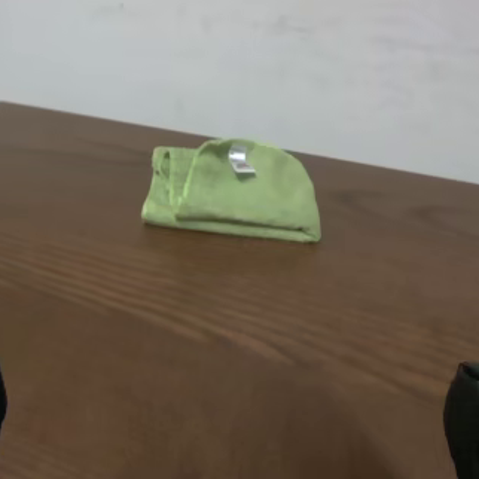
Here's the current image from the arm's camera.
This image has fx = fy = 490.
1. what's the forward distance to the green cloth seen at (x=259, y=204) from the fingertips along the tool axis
~338 mm.
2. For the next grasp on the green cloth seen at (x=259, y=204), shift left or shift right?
Right.
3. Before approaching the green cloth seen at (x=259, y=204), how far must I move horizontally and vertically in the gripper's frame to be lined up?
35 mm right, 120 mm down.
